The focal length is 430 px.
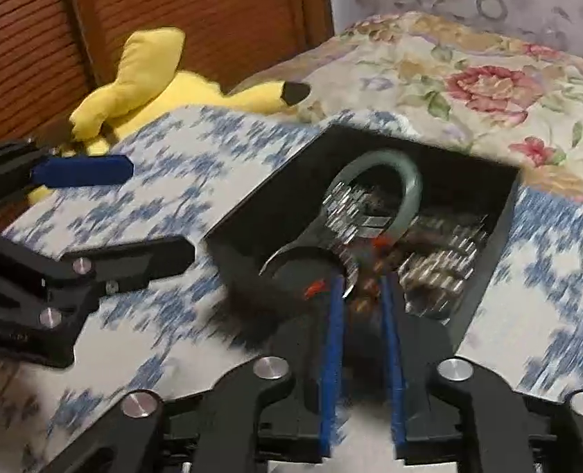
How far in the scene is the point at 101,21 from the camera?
0.784 m

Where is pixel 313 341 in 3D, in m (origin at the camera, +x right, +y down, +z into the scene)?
(0.005, 0.024, 0.096)

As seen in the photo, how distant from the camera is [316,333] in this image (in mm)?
99

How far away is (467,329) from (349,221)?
0.099m

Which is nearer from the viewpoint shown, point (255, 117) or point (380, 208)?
point (380, 208)

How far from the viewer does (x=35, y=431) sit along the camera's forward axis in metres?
0.210

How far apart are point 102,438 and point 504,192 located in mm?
226

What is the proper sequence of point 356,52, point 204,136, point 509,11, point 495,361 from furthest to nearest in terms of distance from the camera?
point 509,11
point 356,52
point 204,136
point 495,361

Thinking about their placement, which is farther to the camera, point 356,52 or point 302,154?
point 356,52

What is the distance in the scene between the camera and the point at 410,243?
9.41 inches

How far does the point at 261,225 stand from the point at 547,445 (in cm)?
20.3

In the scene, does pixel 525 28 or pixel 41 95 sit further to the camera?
pixel 525 28

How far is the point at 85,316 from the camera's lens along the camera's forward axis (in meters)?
0.130

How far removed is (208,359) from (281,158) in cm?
19.2

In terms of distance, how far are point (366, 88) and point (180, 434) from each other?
3.355ft

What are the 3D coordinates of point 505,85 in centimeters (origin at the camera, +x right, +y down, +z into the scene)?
(54.8, -38.6, 95.7)

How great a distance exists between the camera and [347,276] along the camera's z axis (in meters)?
0.237

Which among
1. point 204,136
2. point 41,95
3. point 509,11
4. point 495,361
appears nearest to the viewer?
point 495,361

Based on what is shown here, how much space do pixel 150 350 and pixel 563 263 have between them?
0.835ft

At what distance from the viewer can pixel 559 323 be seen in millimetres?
196

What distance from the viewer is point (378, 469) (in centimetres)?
17.0

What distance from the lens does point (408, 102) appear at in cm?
94.7

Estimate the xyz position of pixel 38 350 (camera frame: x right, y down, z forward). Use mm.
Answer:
(-81, 38, 115)
